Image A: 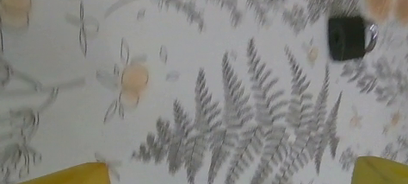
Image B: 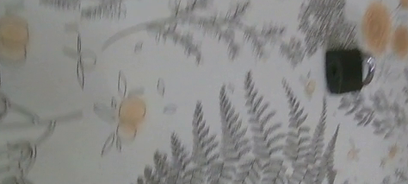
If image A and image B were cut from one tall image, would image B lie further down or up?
Up
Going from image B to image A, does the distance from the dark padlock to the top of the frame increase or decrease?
Decrease
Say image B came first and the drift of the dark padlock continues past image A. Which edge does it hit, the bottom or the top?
The top
